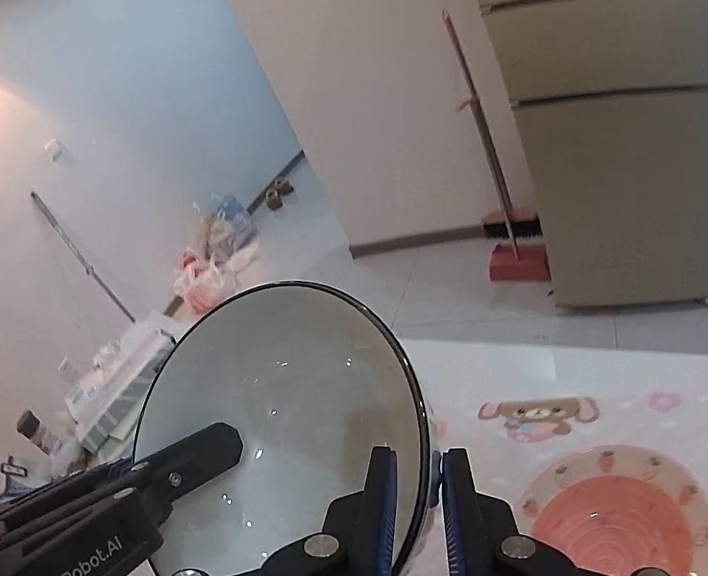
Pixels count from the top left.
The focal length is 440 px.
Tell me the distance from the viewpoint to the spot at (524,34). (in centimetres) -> 80.8
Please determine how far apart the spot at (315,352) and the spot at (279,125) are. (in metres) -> 3.664
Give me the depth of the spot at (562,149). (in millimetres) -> 947
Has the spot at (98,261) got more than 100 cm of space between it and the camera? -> Yes
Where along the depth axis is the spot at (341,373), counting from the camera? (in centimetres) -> 14.5
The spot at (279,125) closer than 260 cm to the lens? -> No
